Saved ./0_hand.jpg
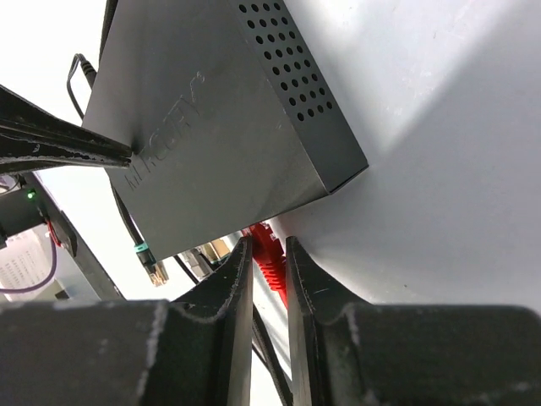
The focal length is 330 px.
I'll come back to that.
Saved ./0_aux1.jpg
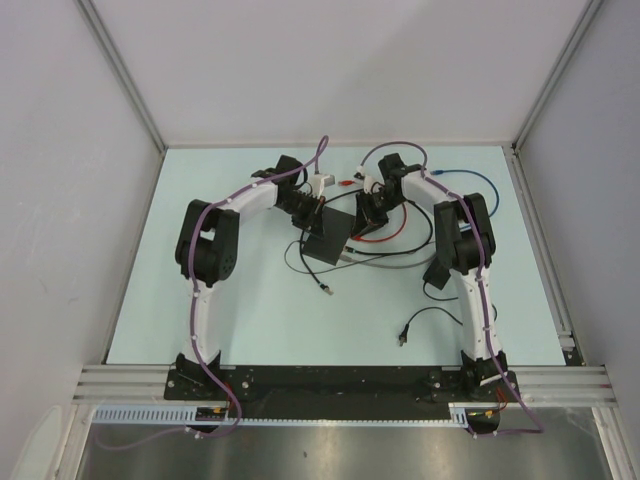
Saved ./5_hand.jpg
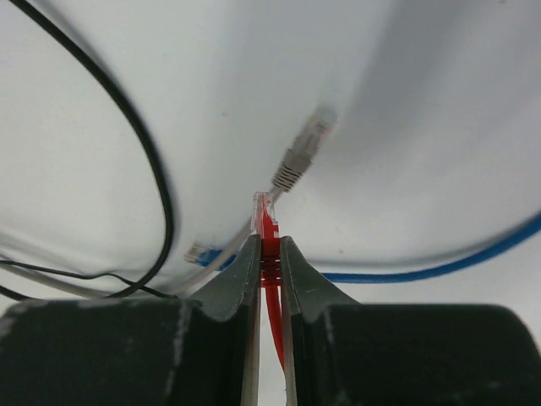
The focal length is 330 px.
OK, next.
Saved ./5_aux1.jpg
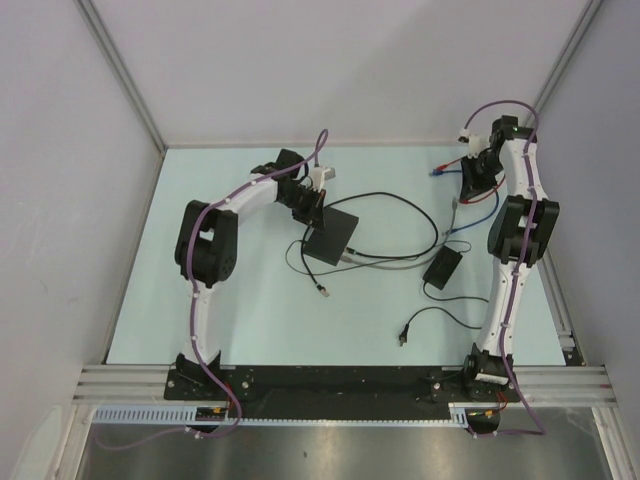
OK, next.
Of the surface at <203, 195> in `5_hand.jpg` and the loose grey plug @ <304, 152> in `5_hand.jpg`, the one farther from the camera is the surface at <203, 195> in `5_hand.jpg`.
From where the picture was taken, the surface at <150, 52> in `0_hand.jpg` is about thirteen centimetres away.
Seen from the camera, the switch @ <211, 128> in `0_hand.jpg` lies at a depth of twelve centimetres.
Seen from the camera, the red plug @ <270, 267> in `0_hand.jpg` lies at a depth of fifteen centimetres.
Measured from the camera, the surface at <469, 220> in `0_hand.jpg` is nine centimetres away.
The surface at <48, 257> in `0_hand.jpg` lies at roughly seventy-one centimetres from the camera.
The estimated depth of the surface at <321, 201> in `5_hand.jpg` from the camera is nineteen centimetres.
